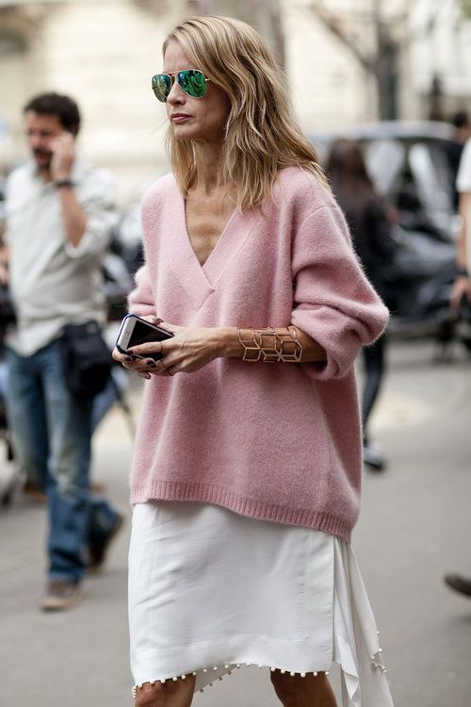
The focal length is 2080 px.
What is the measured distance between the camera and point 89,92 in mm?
53320

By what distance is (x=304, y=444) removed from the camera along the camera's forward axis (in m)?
4.75

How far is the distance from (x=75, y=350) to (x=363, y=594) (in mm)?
3625

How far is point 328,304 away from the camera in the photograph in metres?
4.72

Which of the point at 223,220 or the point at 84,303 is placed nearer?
the point at 223,220

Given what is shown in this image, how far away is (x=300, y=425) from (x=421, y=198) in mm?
17096

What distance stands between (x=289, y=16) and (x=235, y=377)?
49.4m

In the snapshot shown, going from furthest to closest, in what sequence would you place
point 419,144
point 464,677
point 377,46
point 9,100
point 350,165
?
point 9,100 > point 377,46 > point 419,144 > point 350,165 > point 464,677

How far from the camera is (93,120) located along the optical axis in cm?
5342

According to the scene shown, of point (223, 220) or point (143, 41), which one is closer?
point (223, 220)

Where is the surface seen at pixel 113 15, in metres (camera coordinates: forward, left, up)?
(53.91, 3.16, 8.75)

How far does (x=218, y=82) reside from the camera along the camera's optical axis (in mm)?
4738

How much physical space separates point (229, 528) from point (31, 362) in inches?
155

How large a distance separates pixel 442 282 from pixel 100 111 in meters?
33.7

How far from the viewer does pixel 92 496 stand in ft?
30.8

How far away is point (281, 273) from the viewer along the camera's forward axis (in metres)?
4.73

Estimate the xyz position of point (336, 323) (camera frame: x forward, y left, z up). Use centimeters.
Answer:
(470, -23, 7)

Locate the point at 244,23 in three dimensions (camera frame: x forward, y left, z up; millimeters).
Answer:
(4895, -21, 777)

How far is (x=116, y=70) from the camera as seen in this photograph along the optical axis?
5362 cm

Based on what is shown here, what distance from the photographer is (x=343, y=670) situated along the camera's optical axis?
15.6ft

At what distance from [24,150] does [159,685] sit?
153ft

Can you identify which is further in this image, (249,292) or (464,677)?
(464,677)

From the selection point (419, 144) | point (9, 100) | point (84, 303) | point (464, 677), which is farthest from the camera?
point (9, 100)
